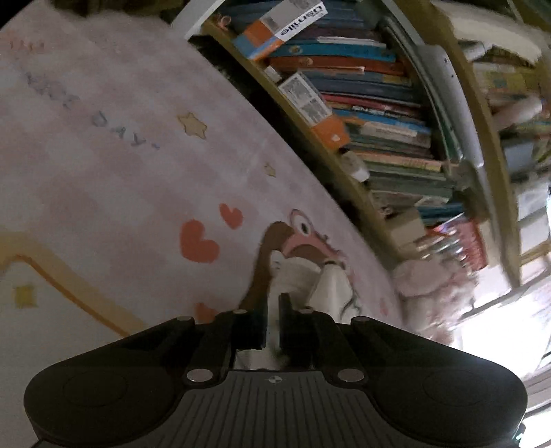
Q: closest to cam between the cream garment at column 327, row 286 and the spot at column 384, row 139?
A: the cream garment at column 327, row 286
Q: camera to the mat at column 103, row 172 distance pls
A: 13.6 cm
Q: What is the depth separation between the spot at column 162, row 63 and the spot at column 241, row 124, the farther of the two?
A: 7.4 cm
